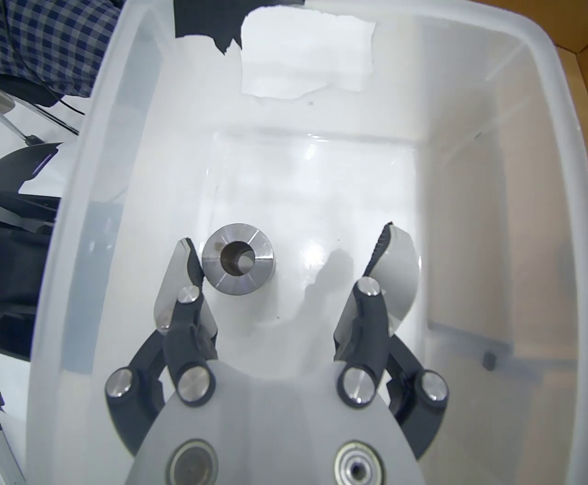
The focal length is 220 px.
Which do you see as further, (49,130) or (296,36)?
(49,130)

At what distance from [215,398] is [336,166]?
0.168m

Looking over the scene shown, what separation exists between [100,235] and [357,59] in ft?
0.483

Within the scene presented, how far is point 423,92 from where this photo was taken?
13.0 cm

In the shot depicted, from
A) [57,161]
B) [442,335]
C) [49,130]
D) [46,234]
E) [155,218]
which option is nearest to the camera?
[442,335]

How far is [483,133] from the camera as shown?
11.7 cm

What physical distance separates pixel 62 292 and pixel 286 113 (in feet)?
0.524

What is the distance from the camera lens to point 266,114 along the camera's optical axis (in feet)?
0.535

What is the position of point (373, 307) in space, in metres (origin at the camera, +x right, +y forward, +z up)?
(0.032, 0.078, -0.027)

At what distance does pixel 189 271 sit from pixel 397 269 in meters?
0.089

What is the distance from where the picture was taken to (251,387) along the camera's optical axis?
5.6 cm

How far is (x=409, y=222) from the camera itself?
0.557 ft

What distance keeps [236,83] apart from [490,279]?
18.5 centimetres

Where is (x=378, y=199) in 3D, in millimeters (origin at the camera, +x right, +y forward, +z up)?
(74, 173, 28)

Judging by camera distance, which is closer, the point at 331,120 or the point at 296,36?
the point at 296,36

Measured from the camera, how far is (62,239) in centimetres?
6.6

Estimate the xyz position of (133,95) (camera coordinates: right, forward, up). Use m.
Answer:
(-0.065, 0.089, 0.059)

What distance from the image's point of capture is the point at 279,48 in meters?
0.112

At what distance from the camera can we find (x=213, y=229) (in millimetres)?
169

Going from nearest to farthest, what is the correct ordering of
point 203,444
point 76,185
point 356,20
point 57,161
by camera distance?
point 203,444
point 76,185
point 356,20
point 57,161

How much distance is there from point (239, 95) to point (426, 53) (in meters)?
0.112

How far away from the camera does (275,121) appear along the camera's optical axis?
0.170 m

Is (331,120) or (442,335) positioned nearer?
(442,335)
